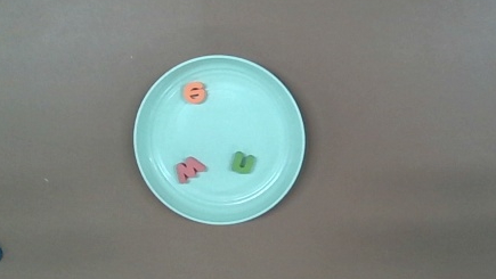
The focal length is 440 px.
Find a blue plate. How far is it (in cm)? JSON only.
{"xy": [248, 115], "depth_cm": 52.3}
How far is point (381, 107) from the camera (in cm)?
52.5
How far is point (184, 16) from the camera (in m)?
0.517
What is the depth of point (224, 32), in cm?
51.8
